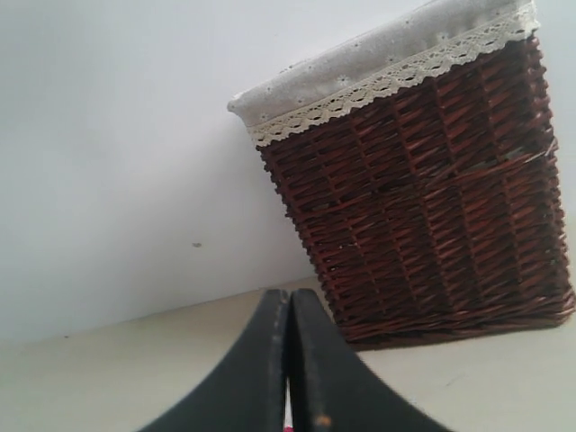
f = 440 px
ok so the spot at (x=157, y=157) and the spot at (x=73, y=295), which one is further away from the camera in this shot
Reply in plain English. Answer: Seen from the camera, of the spot at (x=157, y=157) and the spot at (x=73, y=295) the further one is the spot at (x=73, y=295).
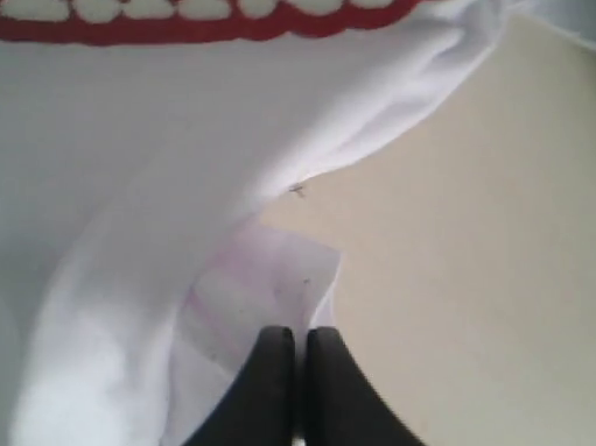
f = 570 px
ok so the spot at (x=259, y=412) and the spot at (x=497, y=334), which one is further away from the camera in this shot
Reply in plain English. Answer: Seen from the camera, of the spot at (x=259, y=412) and the spot at (x=497, y=334) the further one is the spot at (x=497, y=334).
